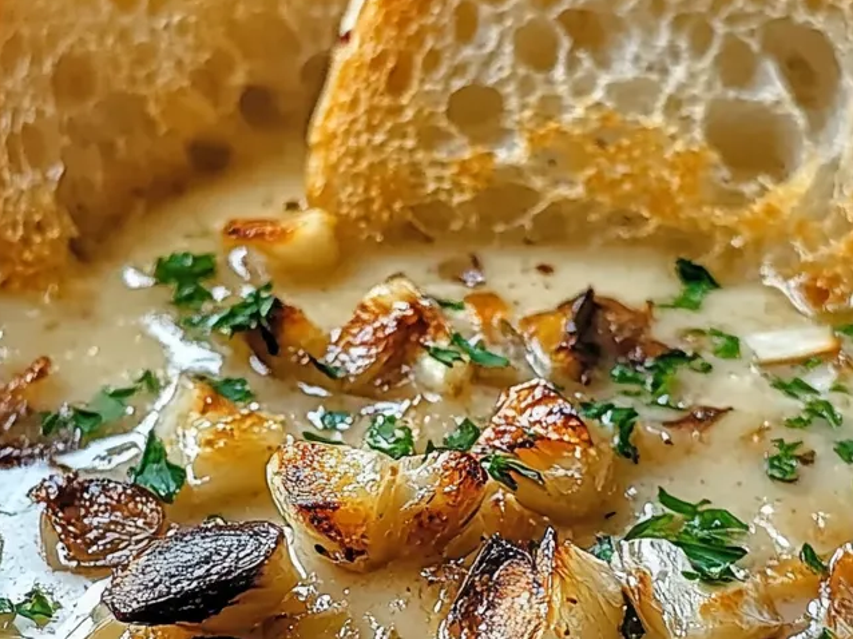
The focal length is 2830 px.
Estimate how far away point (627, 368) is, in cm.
28.9
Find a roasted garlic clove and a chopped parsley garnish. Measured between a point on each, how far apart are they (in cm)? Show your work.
Roasted garlic clove: at (373, 499), depth ≈ 25.8 cm
Chopped parsley garnish: at (697, 536), depth ≈ 26.4 cm
Gap in the image plane ≈ 3.0 cm
Depth gap = 26.4 - 25.8 = 0.6 cm
Total distance = sqrt(gap in the image plane^2 + depth gap^2) = sqrt(3.0^2 + 0.6^2) = 3.1 cm
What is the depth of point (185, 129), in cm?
32.4
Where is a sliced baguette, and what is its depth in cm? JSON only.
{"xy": [626, 79], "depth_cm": 31.7}
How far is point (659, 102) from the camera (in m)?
0.32
